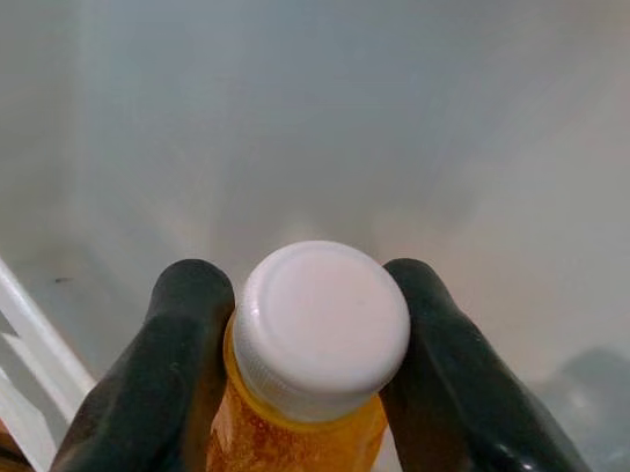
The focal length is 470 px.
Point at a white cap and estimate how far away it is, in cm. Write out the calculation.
Position in the image: (322, 312)
Edges: (269, 403), (367, 256)
Span in pixels = √((367 - 269)² + (403 - 256)²) = 177 px
Actual span ≈ 2.9 cm
Depth = focal length × actual span / span in pixels = 470 × 2.9 / 177 = 7.7 cm
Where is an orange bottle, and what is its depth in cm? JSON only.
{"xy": [317, 334], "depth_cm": 7.0}
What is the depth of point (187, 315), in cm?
7.5
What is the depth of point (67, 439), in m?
0.061
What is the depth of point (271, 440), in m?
0.088
